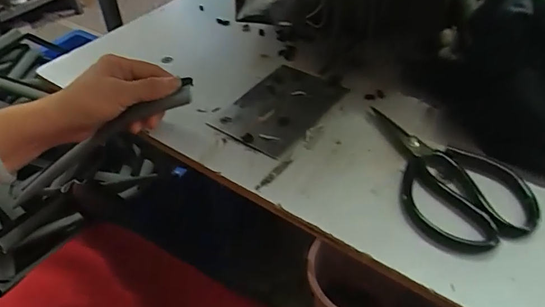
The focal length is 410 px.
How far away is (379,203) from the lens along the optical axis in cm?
36.2

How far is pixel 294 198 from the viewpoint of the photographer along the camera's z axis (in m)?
0.366

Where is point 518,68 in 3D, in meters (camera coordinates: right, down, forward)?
(0.233, -0.081, 0.406)

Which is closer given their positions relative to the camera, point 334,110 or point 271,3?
point 271,3

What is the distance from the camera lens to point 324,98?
0.472 metres

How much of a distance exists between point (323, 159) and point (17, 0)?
211.8 centimetres

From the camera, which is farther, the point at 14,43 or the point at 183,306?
the point at 14,43

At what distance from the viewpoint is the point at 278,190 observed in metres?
0.373

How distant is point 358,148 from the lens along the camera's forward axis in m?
0.408

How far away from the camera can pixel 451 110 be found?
0.440 meters

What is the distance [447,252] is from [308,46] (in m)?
0.332

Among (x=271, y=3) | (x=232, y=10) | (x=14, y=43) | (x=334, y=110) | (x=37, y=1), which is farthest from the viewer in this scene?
(x=37, y=1)

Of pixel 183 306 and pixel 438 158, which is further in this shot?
pixel 183 306

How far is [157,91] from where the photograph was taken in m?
0.410

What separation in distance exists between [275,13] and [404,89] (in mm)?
181

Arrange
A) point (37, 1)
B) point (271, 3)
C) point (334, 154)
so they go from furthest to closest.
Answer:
point (37, 1) > point (334, 154) > point (271, 3)

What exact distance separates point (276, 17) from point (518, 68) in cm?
23.5

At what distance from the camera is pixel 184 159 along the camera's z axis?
0.412m

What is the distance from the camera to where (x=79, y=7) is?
6.774ft

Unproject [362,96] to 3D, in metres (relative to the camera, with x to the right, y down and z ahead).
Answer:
(0.101, -0.064, 0.472)

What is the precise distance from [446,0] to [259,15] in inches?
8.50

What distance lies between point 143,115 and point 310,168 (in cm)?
17.0

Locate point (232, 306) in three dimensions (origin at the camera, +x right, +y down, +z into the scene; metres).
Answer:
(-0.048, 0.186, 0.499)
